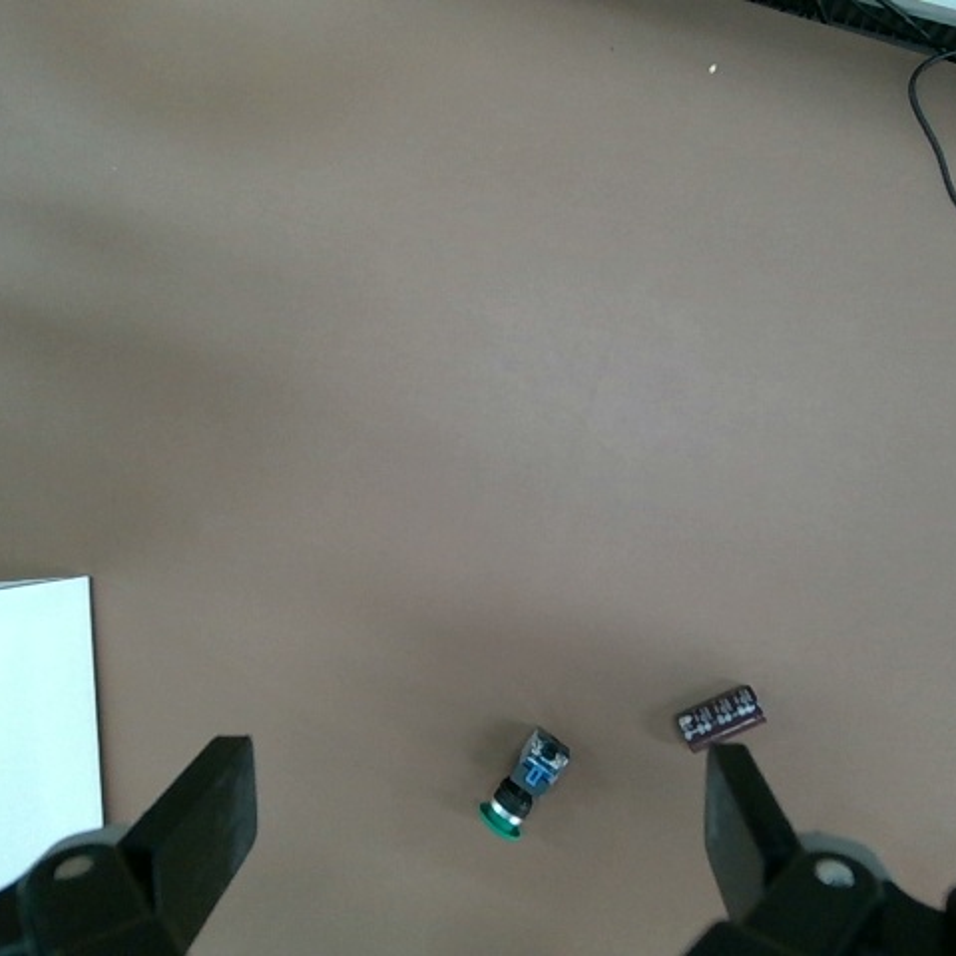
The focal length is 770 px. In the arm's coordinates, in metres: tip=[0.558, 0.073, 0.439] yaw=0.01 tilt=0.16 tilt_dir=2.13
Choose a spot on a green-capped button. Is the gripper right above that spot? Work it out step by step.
Green-capped button: pixel (524, 783)
Where the gripper would land: (569, 570)
Offset right in the picture ≈ -0.036 m
Offset up in the picture ≈ -0.157 m
Picture right, in the arm's axes = (cos(yaw), sin(yaw)) = (cos(0.01), sin(0.01)) = (1.000, 0.010)
Picture up, in the arm's axes = (-sin(yaw), cos(yaw)) = (-0.010, 1.000)
Move = offset right × picture right + offset up × picture up = -0.036 × (1.000, 0.010) + (-0.157) × (-0.010, 1.000) = (-0.034, -0.157) m
Goal = tip + move = (0.558, 0.073) + (-0.034, -0.157) = (0.524, -0.084) m
Length of the move = √((-0.034)² + (-0.157)²) = 0.161 m
Lined up (within 0.02 m)? 0.161 ≥ 0.02, so no
